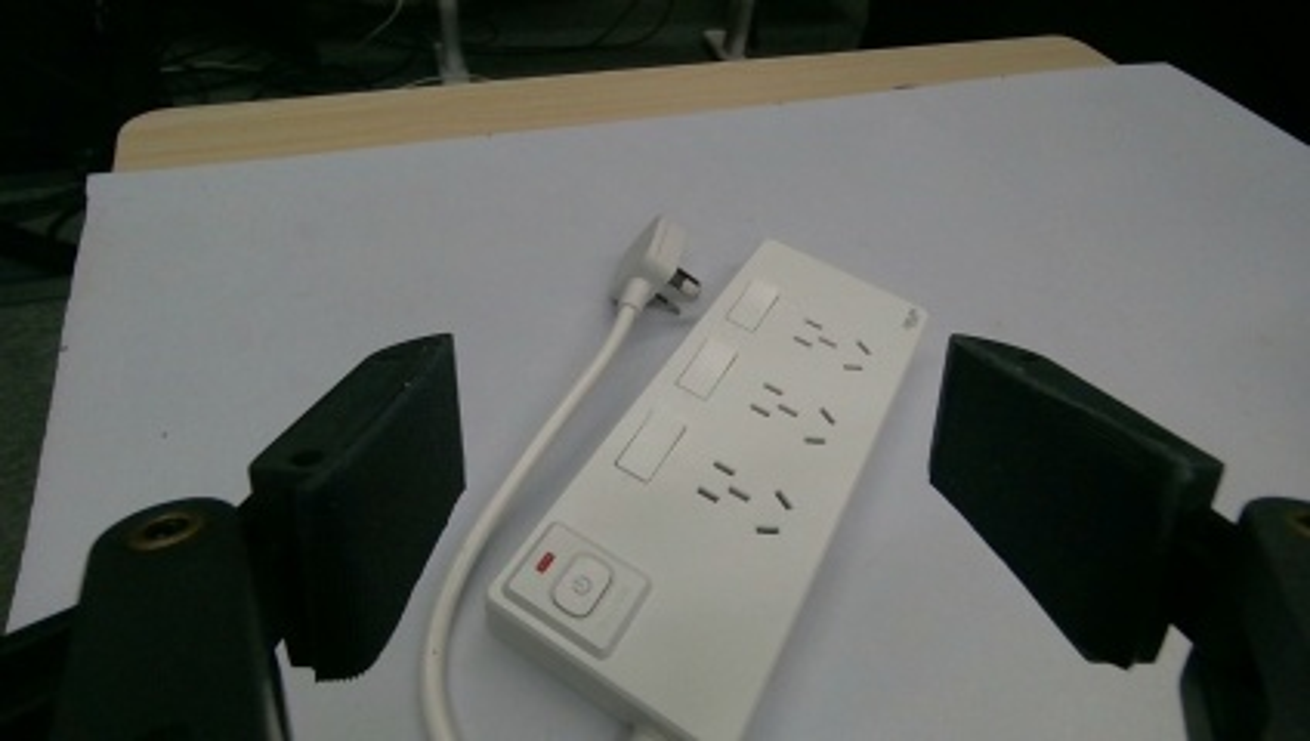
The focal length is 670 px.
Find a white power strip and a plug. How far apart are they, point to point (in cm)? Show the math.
White power strip: at (653, 585), depth ≈ 21.1 cm
Plug: at (653, 279), depth ≈ 29.6 cm
Gap across the image ≈ 10.8 cm
Depth gap = 29.6 − 21.1 = 8.5 cm
Straight-line distance = √(gap across the image² + depth gap²) = √(10.8² + 8.5²) = 13.7 cm
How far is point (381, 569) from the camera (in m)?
0.078
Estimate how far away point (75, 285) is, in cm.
28.9
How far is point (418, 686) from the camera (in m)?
0.207
